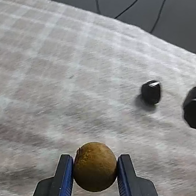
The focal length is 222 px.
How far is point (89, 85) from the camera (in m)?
0.223
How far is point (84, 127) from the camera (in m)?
0.183
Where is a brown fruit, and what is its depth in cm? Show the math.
Location: (95, 166)
Endpoints: (95, 142), (95, 192)
Size in pixels = 192 − 142 = 50 px
True size ≈ 2.7 cm
Distance from the camera = focal length × true size ÷ size in pixels = 222 × 2.7 ÷ 50 = 12.0 cm
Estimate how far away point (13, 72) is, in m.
0.201
